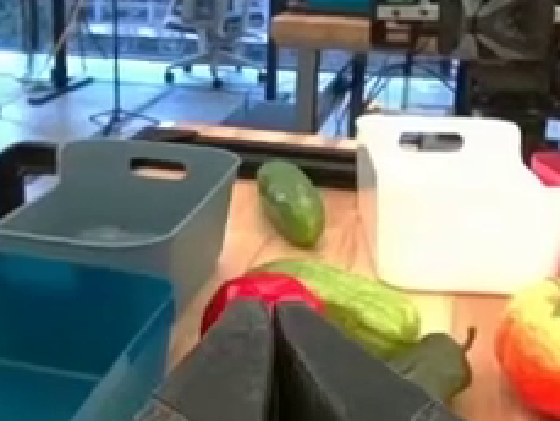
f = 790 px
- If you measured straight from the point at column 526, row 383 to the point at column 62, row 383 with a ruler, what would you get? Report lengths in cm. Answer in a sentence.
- Measured in 3D, the distance from the point at column 526, row 383 to the point at column 62, row 383 is 24.4 centimeters.
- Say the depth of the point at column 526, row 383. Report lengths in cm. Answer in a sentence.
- The range from the camera to the point at column 526, row 383 is 41.7 centimeters.
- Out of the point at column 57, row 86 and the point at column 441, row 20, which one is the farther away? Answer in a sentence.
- Of the point at column 57, row 86 and the point at column 441, row 20, the one with the larger depth is the point at column 57, row 86.
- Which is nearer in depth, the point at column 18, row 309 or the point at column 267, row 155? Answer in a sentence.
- Of the point at column 18, row 309 and the point at column 267, row 155, the camera is closer to the point at column 18, row 309.
